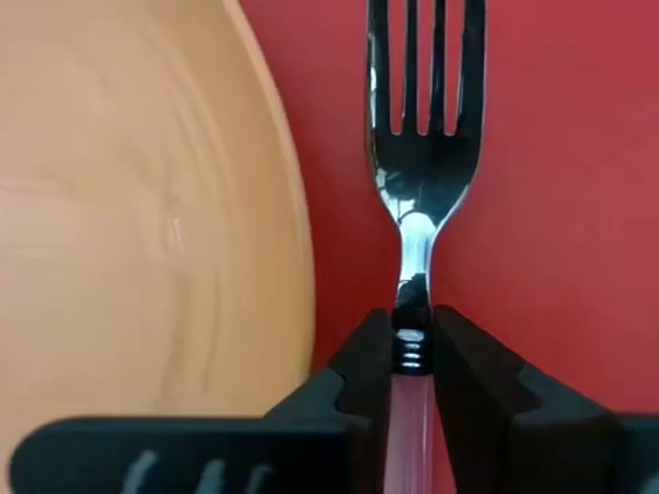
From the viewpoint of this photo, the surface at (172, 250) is 11.7 centimeters away.
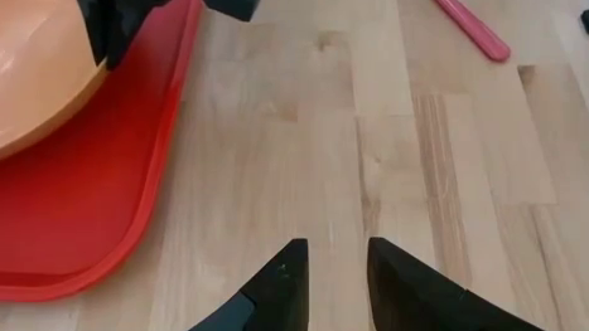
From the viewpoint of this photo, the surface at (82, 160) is 31.8 centimeters away.
